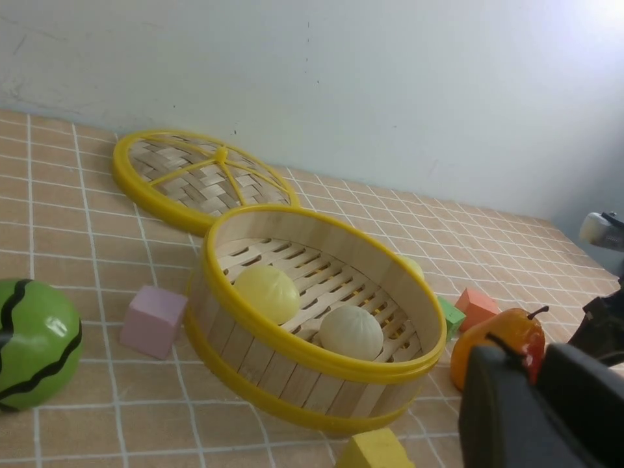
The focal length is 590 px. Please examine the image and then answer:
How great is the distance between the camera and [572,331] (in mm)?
766

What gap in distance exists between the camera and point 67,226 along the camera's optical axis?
1.712 ft

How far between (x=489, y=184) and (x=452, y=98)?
0.689 feet

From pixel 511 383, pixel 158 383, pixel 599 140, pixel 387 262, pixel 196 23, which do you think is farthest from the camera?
pixel 599 140

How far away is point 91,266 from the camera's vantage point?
48.9 centimetres

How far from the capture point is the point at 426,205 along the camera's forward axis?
970 millimetres

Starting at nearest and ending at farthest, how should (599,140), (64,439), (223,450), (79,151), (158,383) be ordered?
(64,439)
(223,450)
(158,383)
(79,151)
(599,140)

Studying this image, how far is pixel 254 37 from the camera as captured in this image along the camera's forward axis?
2.420 ft

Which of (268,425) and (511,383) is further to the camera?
(268,425)

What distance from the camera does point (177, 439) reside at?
0.373m

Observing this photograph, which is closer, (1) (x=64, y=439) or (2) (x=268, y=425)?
(1) (x=64, y=439)

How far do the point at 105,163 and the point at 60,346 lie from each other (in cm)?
36.9

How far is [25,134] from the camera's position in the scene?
25.03 inches

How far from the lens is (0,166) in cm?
56.1

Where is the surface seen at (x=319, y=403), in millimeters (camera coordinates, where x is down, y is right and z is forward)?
(122, 5, 421)

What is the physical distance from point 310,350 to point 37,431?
175 mm

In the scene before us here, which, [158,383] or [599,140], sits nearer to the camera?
[158,383]

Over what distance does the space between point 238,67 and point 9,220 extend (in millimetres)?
363

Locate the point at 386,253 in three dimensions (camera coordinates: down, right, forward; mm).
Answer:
(20, 75, 590)

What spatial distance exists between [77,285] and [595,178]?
1019 millimetres

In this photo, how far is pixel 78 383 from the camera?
1.241 feet

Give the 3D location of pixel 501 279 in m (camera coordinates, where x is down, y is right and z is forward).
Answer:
(0.064, 0.262, 0.822)

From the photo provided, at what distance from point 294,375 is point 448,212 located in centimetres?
63.4
